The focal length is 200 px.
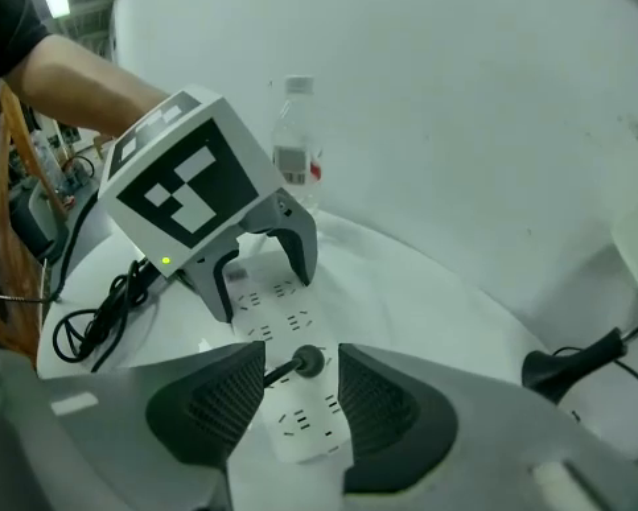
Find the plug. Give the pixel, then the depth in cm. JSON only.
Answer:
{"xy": [308, 361], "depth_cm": 15.8}

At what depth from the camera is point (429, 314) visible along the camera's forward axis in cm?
25.1

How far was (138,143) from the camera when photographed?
0.065m

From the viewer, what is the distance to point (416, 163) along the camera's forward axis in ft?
0.846

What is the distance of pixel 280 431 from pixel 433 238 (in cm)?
32.6

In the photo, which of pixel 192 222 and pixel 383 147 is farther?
pixel 383 147

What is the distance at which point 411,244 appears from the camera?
33.8 cm

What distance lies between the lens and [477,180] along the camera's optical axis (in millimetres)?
217

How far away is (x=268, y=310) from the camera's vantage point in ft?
0.681

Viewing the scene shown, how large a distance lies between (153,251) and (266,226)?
6.9 centimetres

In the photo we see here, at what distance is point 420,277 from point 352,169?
214mm

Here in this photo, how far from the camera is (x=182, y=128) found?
6.4 cm

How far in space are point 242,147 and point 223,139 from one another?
0.034 feet

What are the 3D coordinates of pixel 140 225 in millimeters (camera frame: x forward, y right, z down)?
(76, -87, -14)

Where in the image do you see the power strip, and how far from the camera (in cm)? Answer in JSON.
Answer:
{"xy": [293, 423], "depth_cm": 13.7}

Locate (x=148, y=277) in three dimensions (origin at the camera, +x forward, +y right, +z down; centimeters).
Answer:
(20.3, -21.6, 3.1)

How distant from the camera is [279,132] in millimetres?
203

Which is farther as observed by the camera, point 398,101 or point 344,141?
point 344,141

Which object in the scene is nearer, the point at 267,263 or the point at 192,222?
the point at 192,222
